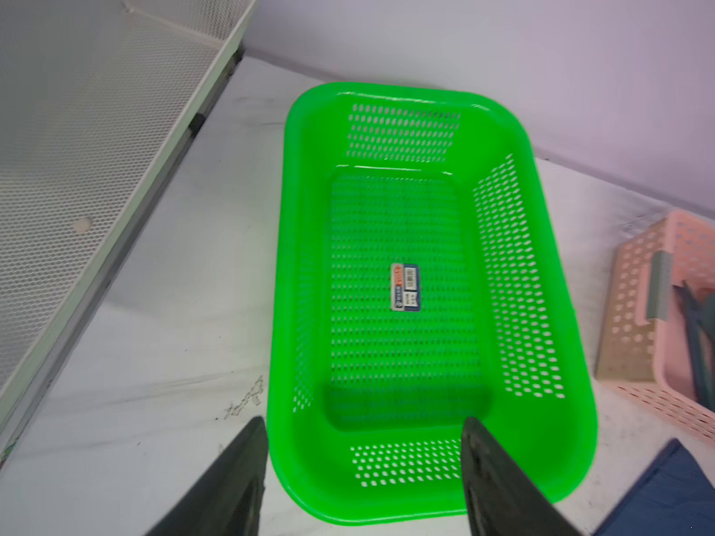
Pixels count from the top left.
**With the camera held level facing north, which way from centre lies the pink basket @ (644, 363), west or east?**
east

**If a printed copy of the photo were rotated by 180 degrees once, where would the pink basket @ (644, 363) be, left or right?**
left

